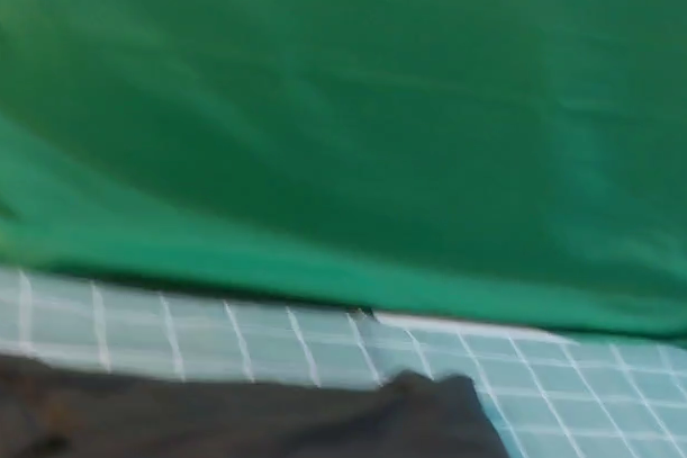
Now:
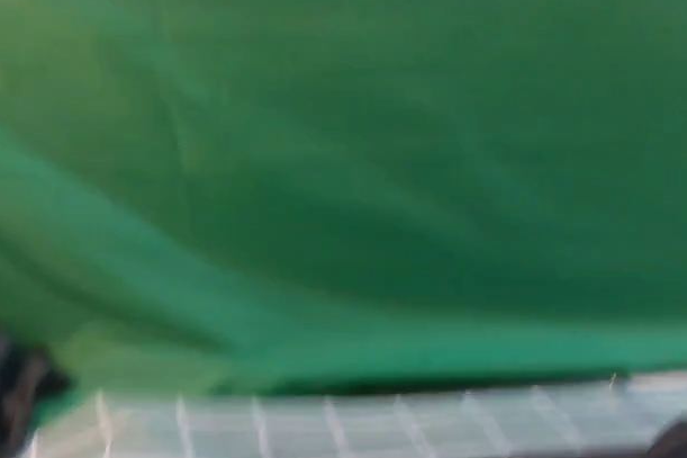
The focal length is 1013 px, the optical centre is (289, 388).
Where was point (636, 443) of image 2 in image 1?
[365, 382]
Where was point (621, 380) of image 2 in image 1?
[364, 316]
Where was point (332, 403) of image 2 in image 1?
[98, 290]
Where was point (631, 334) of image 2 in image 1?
[390, 275]
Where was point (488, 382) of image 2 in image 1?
[252, 294]
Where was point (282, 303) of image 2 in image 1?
[71, 179]
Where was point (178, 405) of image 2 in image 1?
out of view
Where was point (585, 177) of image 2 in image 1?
[380, 128]
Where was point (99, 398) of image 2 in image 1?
out of view
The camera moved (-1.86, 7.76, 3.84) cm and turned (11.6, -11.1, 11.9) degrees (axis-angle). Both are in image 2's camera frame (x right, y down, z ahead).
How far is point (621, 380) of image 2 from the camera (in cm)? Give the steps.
Match in image 1: (364, 316)
Lens distortion: small
Without the rotation = (364, 316) rotated by (-11.6, 11.1, -11.9) degrees = (571, 487)
Disparity in y = 487 - 380 = 107 px
Pixels from centre = 487 - 388 = 99 px
Depth = (focal length * move down - pixels from centre * move ahead) / disparity = (1013 * 7.76 - 99 * 3.84) / 107 = (7860.88 - 380.16) / 107 = 7480.72 / 107 = 69.9 cm
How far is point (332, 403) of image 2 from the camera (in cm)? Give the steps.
Match in image 1: (98, 290)
Lens distortion: small
Without the rotation = (98, 290) rotated by (-11.6, 11.1, -11.9) degrees = (301, 516)
Disparity in y = 516 - 403 = 113 px
Pixels from centre = 516 - 388 = 128 px
Depth = (focal length * move down - pixels from centre * move ahead) / disparity = (1013 * 7.76 - 128 * 3.84) / 113 = (7860.88 - 491.52) / 113 = 7369.36 / 113 = 65.2 cm
